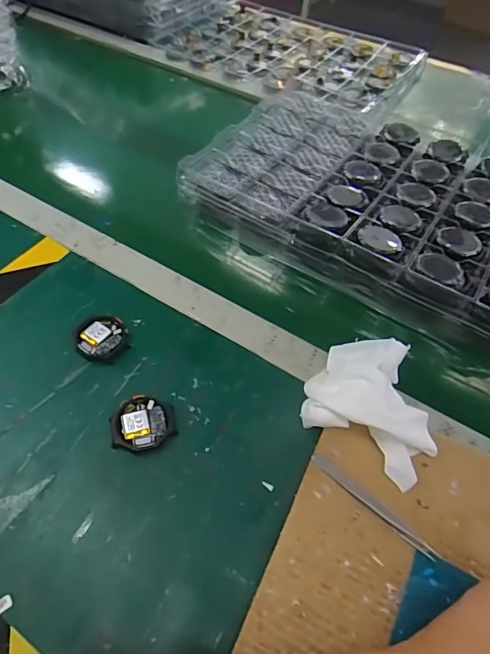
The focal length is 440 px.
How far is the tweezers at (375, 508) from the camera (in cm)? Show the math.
Opposite edges: (313, 455), (440, 560)
Actual size parallel to the image plane: about 12.5 cm
Apparent size = sqrt((440 - 313)^2 + (560 - 455)^2) = 165 px
Depth = focal length * actual size / apparent size = 440 * 12.5 / 165 = 33.3 cm
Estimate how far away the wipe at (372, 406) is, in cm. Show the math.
Opposite edges: (313, 376), (434, 456)
Actual size parallel to the image plane: about 11.9 cm
Apparent size = sqrt((434 - 313)^2 + (456 - 376)^2) = 145 px
Depth = focal length * actual size / apparent size = 440 * 11.9 / 145 = 36.1 cm
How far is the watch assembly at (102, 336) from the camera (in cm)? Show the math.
Opposite edges: (75, 338), (129, 338)
Actual size parallel to the image plane: about 5.2 cm
Apparent size = 129 - 75 = 54 px
Depth = focal length * actual size / apparent size = 440 * 5.2 / 54 = 42.4 cm
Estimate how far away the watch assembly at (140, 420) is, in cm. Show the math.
Opposite edges: (110, 423), (176, 423)
Actual size parallel to the image plane: about 5.7 cm
Apparent size = 176 - 110 = 66 px
Depth = focal length * actual size / apparent size = 440 * 5.7 / 66 = 38.0 cm
